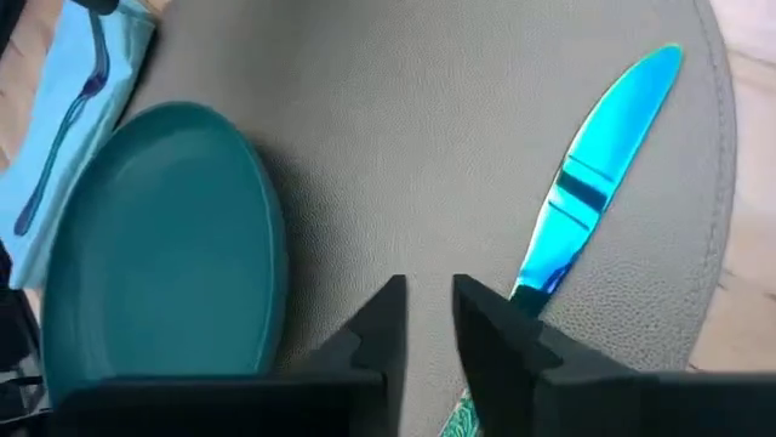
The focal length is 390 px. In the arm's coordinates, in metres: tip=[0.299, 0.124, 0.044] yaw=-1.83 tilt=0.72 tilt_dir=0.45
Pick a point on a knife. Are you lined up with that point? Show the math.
Knife: at (593, 188)
Spot straight below the gripper: (486, 286)
Error right in the image ≈ 0.041 m
Error up in the image ≈ 0.036 m
Image right, in the arm's axes = (cos(yaw), sin(yaw)) = (cos(-1.83), sin(-1.83)) = (-0.256, -0.967)
Image up, in the arm's axes = (-sin(yaw), cos(yaw)) = (0.967, -0.256)
Move = error right * image right + error up * image up = 0.041 * (-0.256, -0.967) + 0.036 * (0.967, -0.256) = (0.024, -0.049) m
New position = tip + move = (0.299, 0.124) + (0.024, -0.049) = (0.323, 0.075) m
Length of the move = sqrt(0.024^2 + (-0.049)^2) = 0.055 m
Lined up (within 0.02 m)? 0.055 >= 0.02, so no
